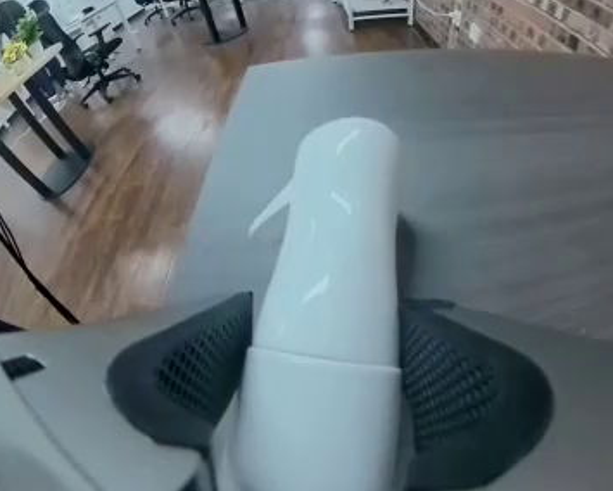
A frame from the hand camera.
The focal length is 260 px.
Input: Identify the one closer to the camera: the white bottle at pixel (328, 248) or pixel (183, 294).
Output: The white bottle at pixel (328, 248)
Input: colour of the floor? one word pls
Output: Brown
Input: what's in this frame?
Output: A gripper with two dark textured fingers is around a glossy white object with a thin spout-like piece on its side, over a grey table in an office with a wood floor and a brick wall.
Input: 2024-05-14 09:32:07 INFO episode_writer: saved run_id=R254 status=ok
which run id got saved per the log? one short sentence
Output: The saved run id is R254.
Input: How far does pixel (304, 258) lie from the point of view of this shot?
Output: About 10.2 cm
